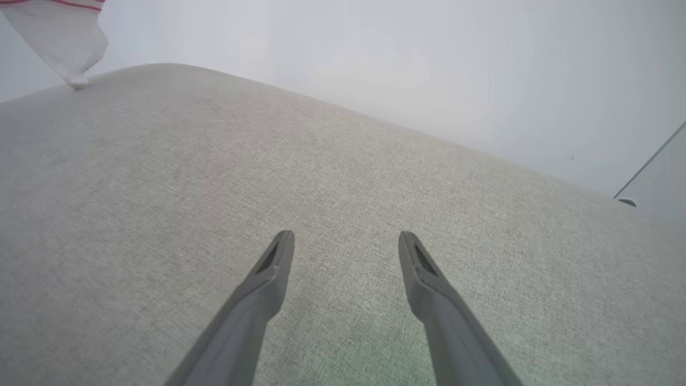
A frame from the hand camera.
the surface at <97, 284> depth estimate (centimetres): 14.7
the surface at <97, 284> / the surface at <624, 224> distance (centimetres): 41.9
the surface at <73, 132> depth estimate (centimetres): 26.1
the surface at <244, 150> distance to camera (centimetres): 25.2
